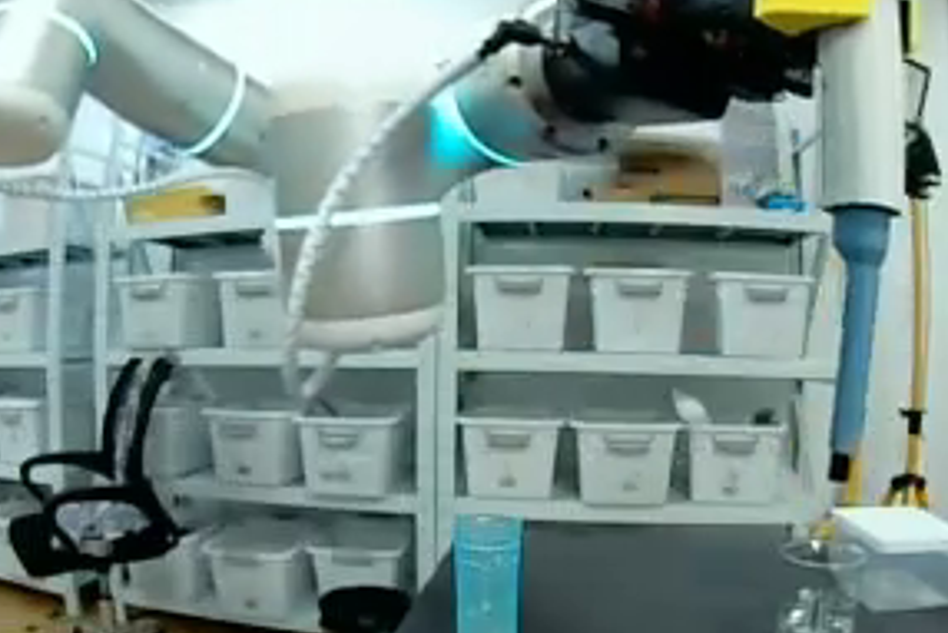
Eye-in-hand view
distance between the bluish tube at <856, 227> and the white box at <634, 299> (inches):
67.6
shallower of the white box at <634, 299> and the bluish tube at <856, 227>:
bluish tube
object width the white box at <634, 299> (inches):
9.4
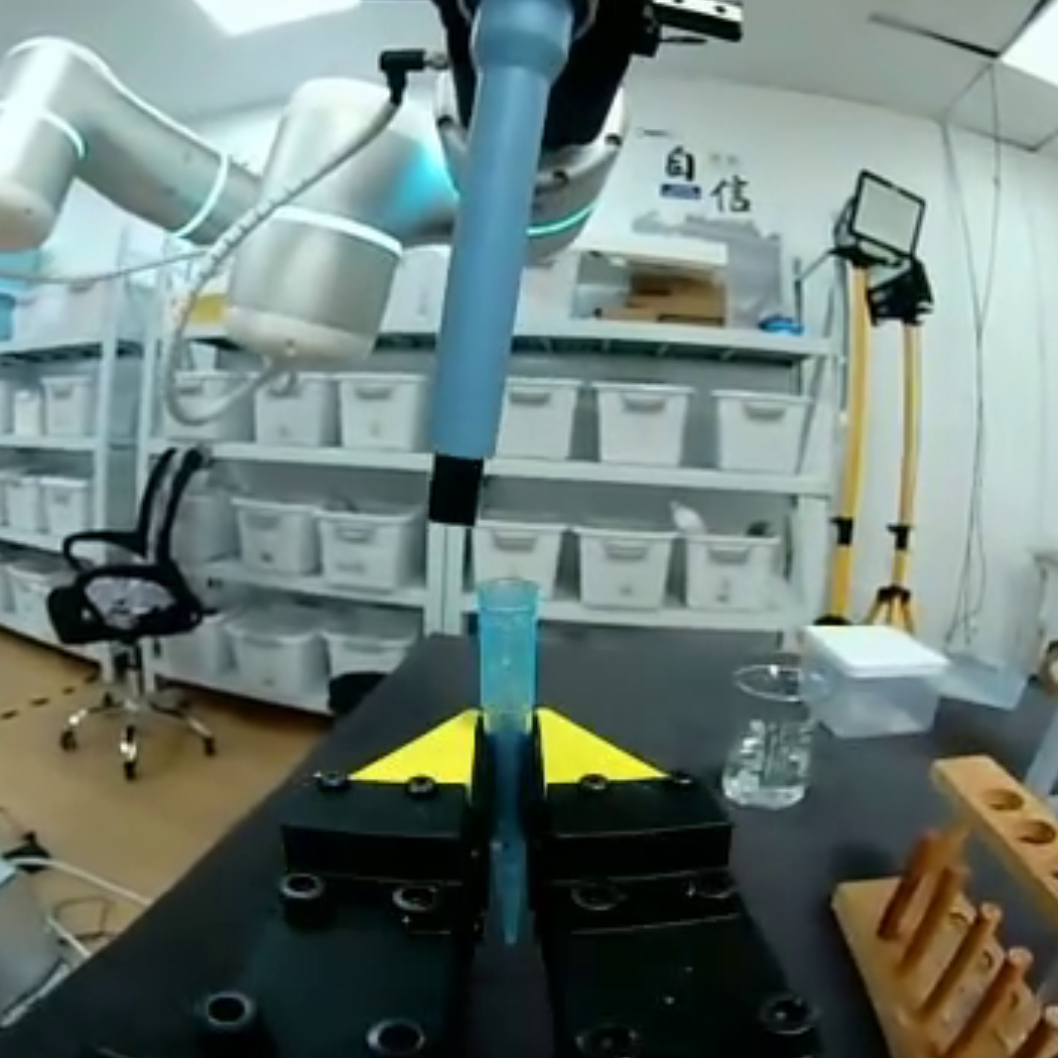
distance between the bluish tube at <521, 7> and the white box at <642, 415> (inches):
69.7
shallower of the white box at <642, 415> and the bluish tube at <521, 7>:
bluish tube
